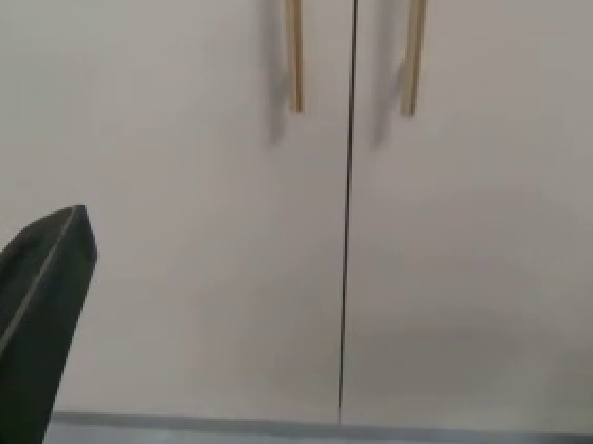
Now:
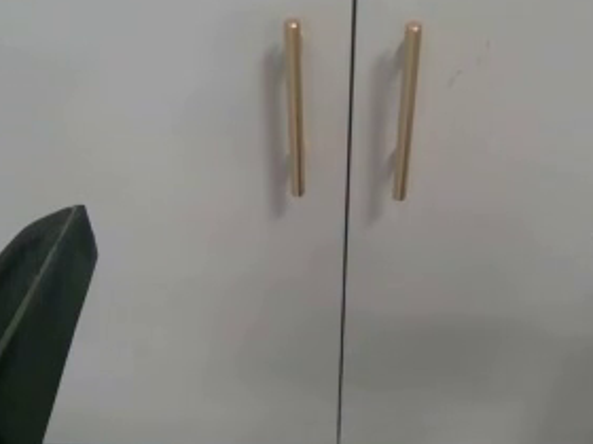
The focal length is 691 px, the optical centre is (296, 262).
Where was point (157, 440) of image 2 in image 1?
[148, 405]
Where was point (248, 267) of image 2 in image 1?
[243, 203]
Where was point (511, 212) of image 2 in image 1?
[530, 136]
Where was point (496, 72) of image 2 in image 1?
out of view
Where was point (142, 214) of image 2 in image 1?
[128, 141]
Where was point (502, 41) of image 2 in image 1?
out of view
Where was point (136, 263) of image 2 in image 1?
[122, 199]
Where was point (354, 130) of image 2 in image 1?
[359, 37]
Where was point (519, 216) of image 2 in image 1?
[539, 141]
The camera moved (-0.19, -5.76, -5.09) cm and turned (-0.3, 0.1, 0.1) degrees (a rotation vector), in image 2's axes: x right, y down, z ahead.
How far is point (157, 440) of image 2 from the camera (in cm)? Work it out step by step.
Same point in image 1: (148, 405)
Lens distortion: small
Corrected for the turn = (148, 405) rotated by (0.3, -0.1, -0.1) degrees = (147, 402)
Parallax in y = 402 − 440 = -38 px
Pixels from centre = 402 − 262 = 140 px
Depth = (focal length × move down − pixels from centre × move ahead) / parallax = (691 × (-5.76) − 140 × (-5.09)) / (-38) = (-3980.16 − (-712.6)) / (-38) = -3267.56 / (-38) = 86.0 cm
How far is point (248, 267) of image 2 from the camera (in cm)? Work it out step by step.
Same point in image 1: (243, 203)
Lens distortion: small
Corrected for the turn = (243, 203) rotated by (0.3, -0.1, -0.1) degrees = (242, 199)
Parallax in y = 199 − 267 = -68 px
Pixels from centre = 199 − 262 = -63 px
Depth = (focal length × move down − pixels from centre × move ahead) / parallax = (691 × (-5.76) − (-63) × (-5.09)) / (-68) = (-3980.16 − 320.67) / (-68) = -4300.83 / (-68) = 63.2 cm
